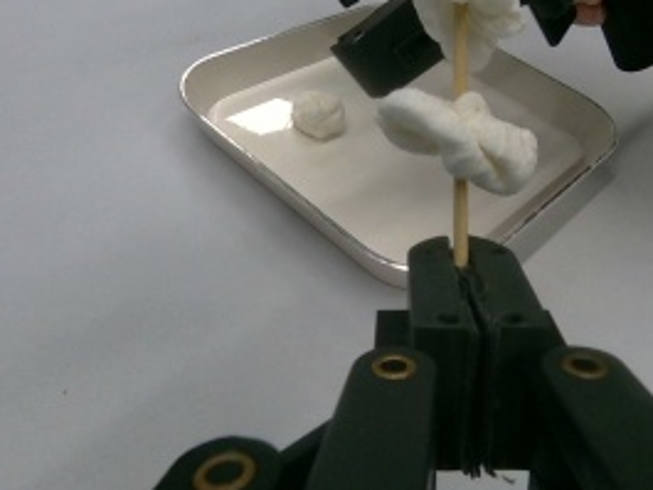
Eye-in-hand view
Estimate how far from the lens the spot at <590, 153> is. Measure in mm. Answer in JSON. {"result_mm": 233}
Give the 3D distance separating the spot at <462, 424> and the spot at <585, 318>. Measure in mm. Answer in JSON. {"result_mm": 121}
By how much does the camera's distance to the spot at <62, 48> exceed its distance to the spot at <262, 274>? Measure in mm. Answer in JSON. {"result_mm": 86}
distance camera the spot at <462, 424>
Measure in mm. Answer in JSON. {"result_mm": 78}
Is it the spot at <585, 318> or the spot at <85, 476> that's farther from the camera? Answer in JSON. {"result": "spot at <585, 318>"}
distance from the spot at <590, 153> to the spot at <262, 274>? Measure in mm. Answer in JSON. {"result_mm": 159}
